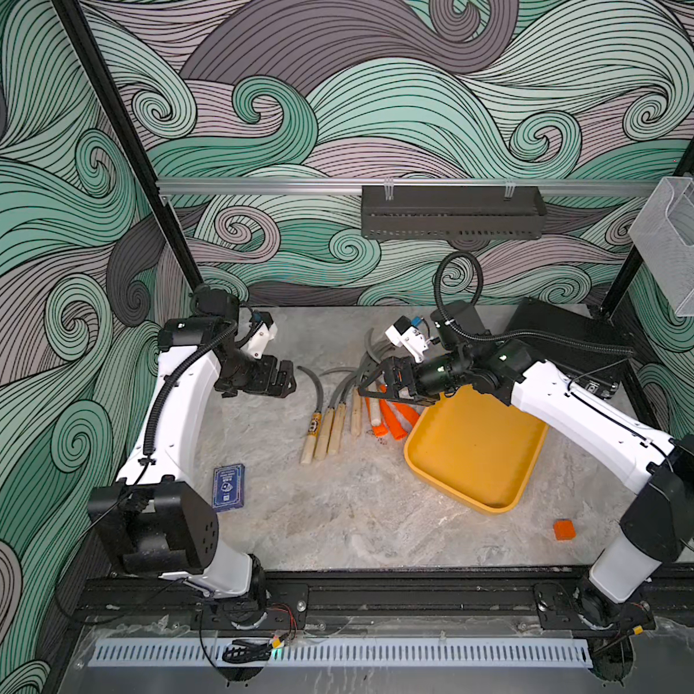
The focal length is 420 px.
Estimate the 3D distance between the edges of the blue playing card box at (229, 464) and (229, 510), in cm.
9.4
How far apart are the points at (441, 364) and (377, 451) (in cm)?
37.8
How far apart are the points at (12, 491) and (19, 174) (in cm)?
48.0
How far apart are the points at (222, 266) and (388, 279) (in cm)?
46.4
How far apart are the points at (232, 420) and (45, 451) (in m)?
0.362
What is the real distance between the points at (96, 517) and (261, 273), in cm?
86.0
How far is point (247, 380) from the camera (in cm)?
69.3
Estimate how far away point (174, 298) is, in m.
1.103
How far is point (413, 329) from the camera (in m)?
0.707
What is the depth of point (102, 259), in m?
0.827
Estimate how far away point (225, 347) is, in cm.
57.5
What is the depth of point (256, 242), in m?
1.106
